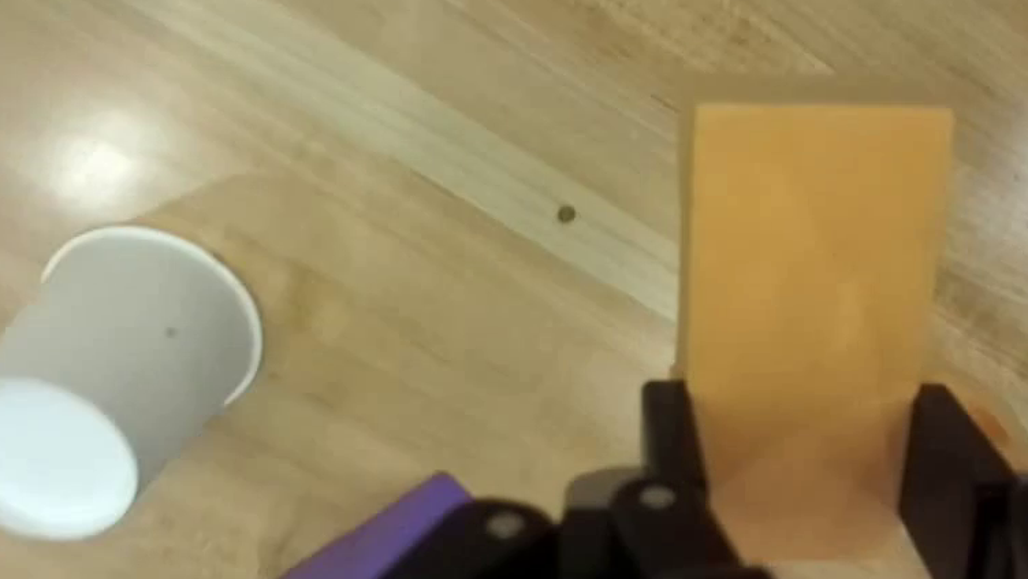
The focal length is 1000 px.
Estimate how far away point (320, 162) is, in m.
0.332
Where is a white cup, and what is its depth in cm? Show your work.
Location: (122, 356)
Opposite edges: (15, 317), (176, 454)
Apparent span = √((176 − 15)² + (454 − 317)²) = 211 px
Physical span ≈ 6.1 cm
Depth = focal length × physical span / apparent span = 1000 × 6.1 / 211 = 28.9 cm
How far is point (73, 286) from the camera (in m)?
0.317
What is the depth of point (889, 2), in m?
0.320
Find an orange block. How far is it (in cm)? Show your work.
Location: (815, 212)
Opposite edges: (679, 325), (927, 336)
Apparent span = √((927 − 679)² + (336 − 325)²) = 248 px
Physical span ≈ 3.5 cm
Depth = focal length × physical span / apparent span = 1000 × 3.5 / 248 = 14.1 cm
